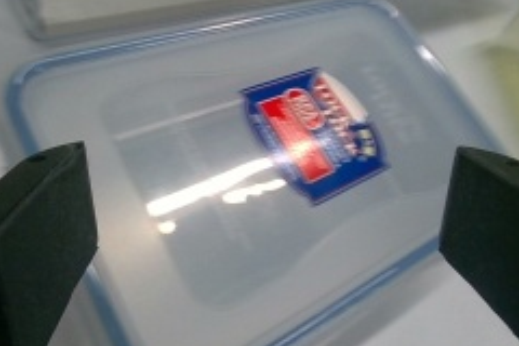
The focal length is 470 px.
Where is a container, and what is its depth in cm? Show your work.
Position in the image: (271, 124)
Endpoints: (204, 26), (336, 319)
Apparent size = √((336 − 204)² + (319 − 26)²) = 321 px
Physical size ≈ 11.8 cm
Distance = focal length × physical size ÷ apparent size = 470 × 11.8 ÷ 321 = 17.3 cm
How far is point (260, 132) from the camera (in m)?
0.170
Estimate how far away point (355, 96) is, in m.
0.196
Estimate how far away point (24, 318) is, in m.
0.074
